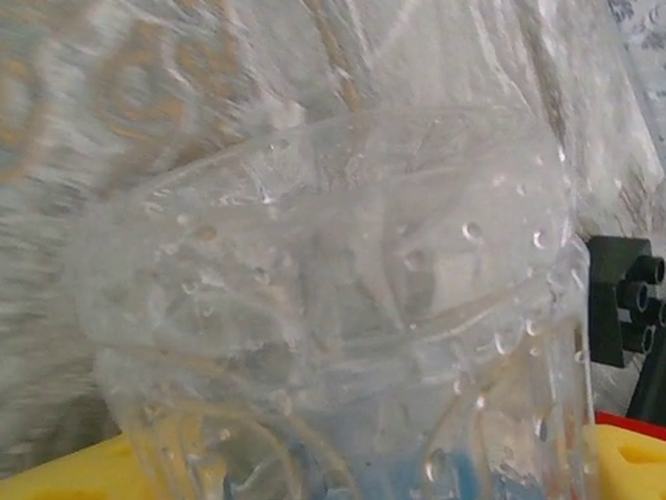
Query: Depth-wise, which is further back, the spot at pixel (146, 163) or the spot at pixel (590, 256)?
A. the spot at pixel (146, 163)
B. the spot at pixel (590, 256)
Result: B
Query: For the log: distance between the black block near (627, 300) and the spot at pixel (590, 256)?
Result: 1.9 centimetres.
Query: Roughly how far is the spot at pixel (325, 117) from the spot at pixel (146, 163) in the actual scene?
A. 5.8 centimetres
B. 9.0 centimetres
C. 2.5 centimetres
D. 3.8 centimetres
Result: D
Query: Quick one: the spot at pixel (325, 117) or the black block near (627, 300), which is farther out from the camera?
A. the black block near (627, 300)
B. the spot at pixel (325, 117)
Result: A
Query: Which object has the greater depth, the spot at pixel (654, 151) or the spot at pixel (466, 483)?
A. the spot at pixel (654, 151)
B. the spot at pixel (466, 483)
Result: A
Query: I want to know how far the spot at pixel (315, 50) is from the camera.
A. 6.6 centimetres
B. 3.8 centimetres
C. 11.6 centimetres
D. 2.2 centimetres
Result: C
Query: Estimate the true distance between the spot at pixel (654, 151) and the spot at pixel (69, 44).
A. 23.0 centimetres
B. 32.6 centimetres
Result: A
